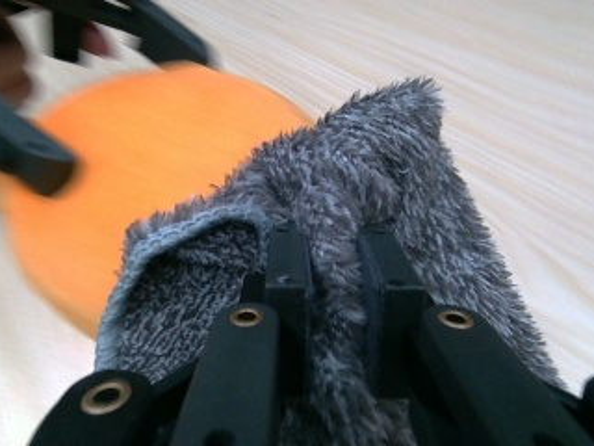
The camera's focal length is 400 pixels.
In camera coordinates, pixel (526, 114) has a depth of 266 millimeters.
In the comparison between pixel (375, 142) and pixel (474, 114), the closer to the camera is pixel (375, 142).
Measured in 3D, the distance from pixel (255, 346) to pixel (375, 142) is 60 millimeters.
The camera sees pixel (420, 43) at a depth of 332 millimeters.
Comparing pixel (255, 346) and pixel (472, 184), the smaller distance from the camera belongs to pixel (255, 346).
